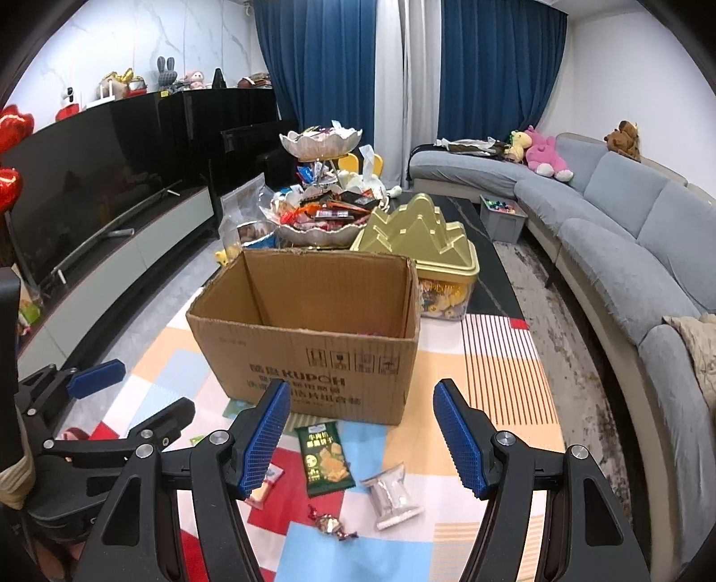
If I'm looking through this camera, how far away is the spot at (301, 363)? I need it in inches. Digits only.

9.9

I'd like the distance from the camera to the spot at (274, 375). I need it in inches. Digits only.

10.8

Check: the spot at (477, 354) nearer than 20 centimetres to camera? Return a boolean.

False

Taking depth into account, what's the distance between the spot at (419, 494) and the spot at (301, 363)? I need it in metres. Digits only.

0.193

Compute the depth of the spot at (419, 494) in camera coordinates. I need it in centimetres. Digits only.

24.7

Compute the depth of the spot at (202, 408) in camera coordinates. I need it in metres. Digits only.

0.325

